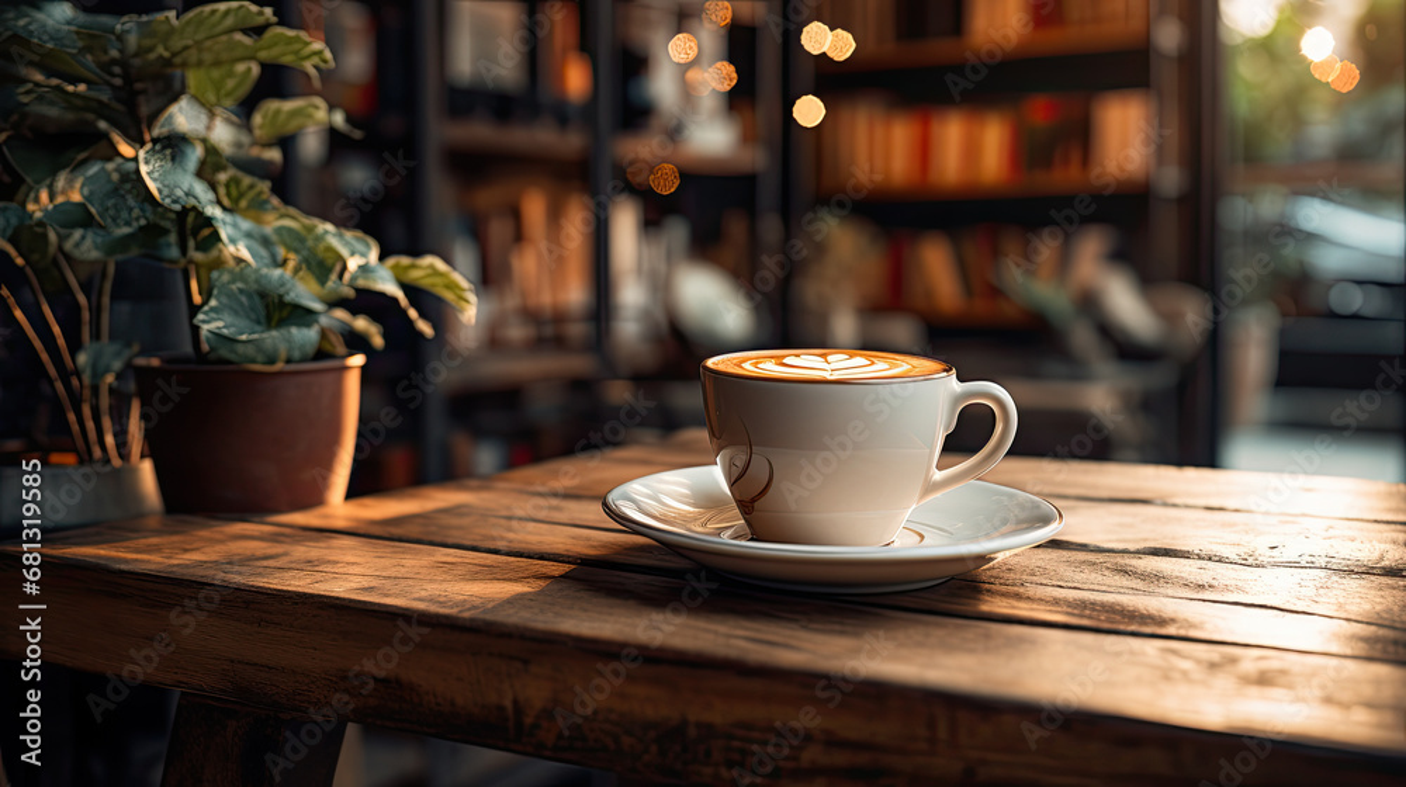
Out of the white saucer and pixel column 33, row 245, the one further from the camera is pixel column 33, row 245.
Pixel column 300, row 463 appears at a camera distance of 64.6 centimeters.
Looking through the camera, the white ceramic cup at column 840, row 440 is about 55.4 centimeters away.
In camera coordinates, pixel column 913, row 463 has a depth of 56.2 centimeters.
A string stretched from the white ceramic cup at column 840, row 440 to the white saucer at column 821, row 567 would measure 4.8 centimeters.
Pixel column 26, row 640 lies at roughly 58.4 centimeters from the camera.
